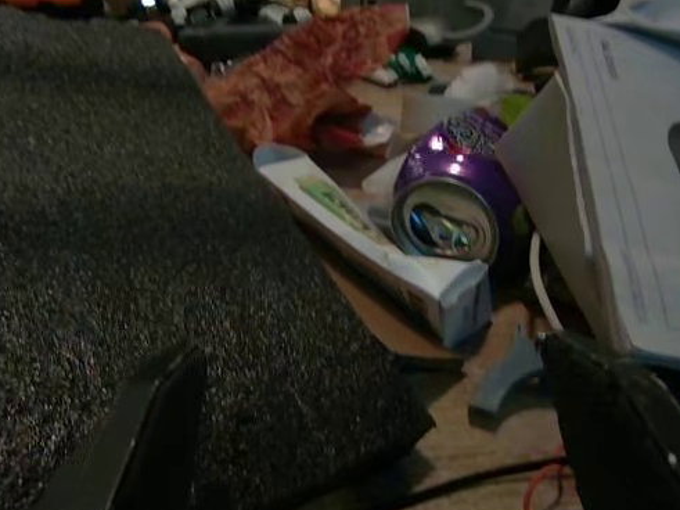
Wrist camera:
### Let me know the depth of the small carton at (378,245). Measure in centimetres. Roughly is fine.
23 cm

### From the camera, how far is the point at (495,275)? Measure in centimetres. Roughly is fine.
24 cm

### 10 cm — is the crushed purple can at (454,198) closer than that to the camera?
no

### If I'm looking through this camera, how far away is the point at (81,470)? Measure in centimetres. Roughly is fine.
7 cm

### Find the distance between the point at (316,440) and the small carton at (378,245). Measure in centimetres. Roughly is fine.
10 cm

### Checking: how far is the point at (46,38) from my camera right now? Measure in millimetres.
237 mm

